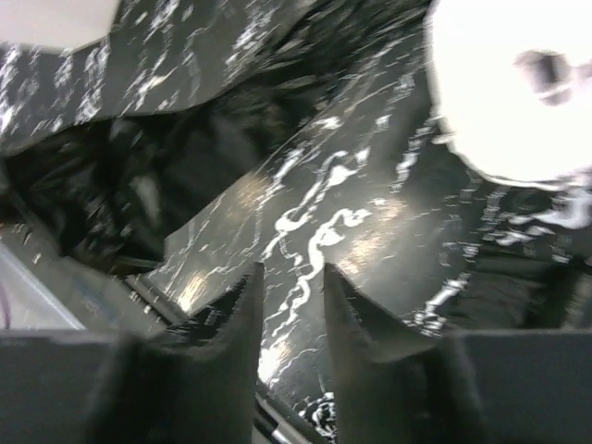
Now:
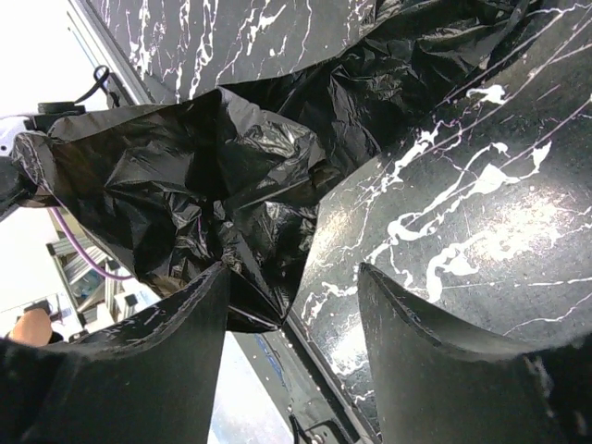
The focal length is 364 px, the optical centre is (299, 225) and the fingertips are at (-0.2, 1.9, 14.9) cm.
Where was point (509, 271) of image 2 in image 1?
[361, 232]
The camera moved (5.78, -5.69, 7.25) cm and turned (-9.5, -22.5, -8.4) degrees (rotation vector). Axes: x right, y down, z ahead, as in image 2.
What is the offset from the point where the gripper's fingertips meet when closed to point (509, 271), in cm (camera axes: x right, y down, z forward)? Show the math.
In image 1: (361, 232)
Lens distortion: small
With the camera's turn undone = (361, 232) rotated by (9.5, 22.5, 8.4) degrees = (532, 189)
Shift in y = 189 - 271 = -82 px
Pixels from centre = 189 - 225 = -36 px
Depth = (focal length × move down - pixels from centre × move ahead) / shift = (364 × (-5.69) - (-36) × 7.25) / (-82) = (-2071.16 - (-261)) / (-82) = -1810.16 / (-82) = 22.1 cm
Right of the camera ≈ 12.9 cm
Down from the camera ≈ 2.8 cm
Offset = (right, down, depth) - fingertips = (12.9, 2.8, 22.1) - (-0.2, 1.9, 14.9) = (13.1, 0.9, 7.2) cm
Would closing now pinch that exact spot? no
